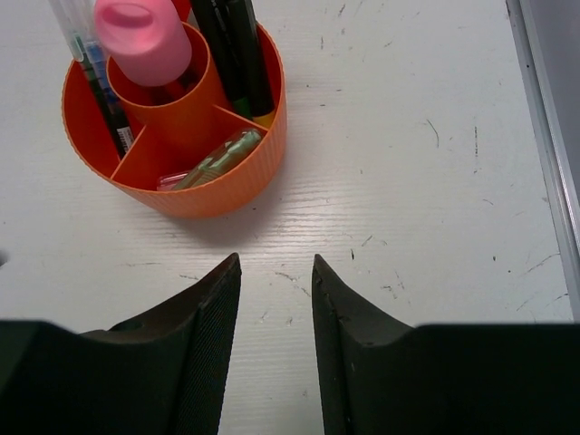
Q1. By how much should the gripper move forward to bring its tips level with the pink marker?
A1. 104mm

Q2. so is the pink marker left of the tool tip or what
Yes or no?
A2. yes

